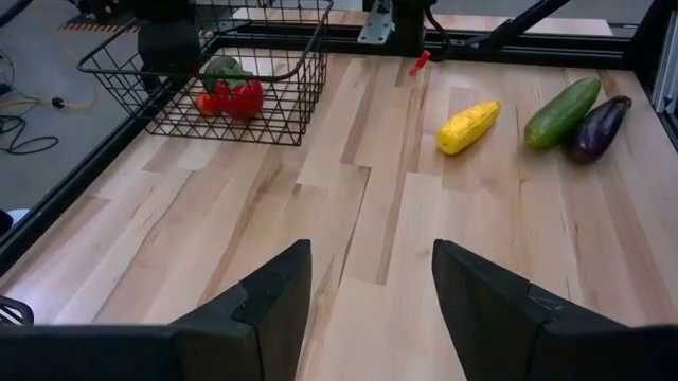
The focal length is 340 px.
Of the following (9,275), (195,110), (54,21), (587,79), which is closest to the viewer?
(9,275)

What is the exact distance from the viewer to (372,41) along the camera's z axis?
60.5 cm

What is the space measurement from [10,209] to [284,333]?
2.182m

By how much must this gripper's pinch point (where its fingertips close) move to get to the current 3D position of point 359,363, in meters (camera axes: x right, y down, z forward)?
(0.005, 0.124, 0.178)

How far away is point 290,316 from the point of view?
0.079 m

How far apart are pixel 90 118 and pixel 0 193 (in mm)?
607

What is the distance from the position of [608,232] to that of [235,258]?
39.0 cm

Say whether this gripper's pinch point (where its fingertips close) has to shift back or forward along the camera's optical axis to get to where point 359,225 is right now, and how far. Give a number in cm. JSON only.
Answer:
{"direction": "forward", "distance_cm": 26.9}

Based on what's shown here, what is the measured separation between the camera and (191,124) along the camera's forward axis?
51.7 centimetres

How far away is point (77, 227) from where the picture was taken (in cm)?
40.4

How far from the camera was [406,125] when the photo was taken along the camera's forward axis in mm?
484

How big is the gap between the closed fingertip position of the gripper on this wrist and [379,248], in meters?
0.254

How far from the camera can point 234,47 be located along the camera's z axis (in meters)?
0.670

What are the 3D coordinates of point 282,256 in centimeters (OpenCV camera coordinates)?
(-1.6, 1.7, 9.1)

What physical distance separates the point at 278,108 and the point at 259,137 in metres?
0.067

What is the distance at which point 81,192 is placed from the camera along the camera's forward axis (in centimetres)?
43.8

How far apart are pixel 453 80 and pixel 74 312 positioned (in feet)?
1.886

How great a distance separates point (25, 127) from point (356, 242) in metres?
2.577

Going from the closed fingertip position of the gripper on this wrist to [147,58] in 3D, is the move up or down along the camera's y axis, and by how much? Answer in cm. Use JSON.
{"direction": "up", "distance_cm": 16.4}

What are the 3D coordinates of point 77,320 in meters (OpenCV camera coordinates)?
(-0.256, 0.123, 0.329)

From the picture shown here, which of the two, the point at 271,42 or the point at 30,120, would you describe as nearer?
the point at 271,42

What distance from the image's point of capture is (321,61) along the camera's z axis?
1.944 ft

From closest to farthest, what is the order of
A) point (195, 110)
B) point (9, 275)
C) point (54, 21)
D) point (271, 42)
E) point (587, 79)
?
point (9, 275)
point (587, 79)
point (195, 110)
point (271, 42)
point (54, 21)

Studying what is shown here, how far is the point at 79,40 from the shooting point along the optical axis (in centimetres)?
274.5

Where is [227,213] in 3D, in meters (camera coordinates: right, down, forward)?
(-0.135, 0.023, 0.403)
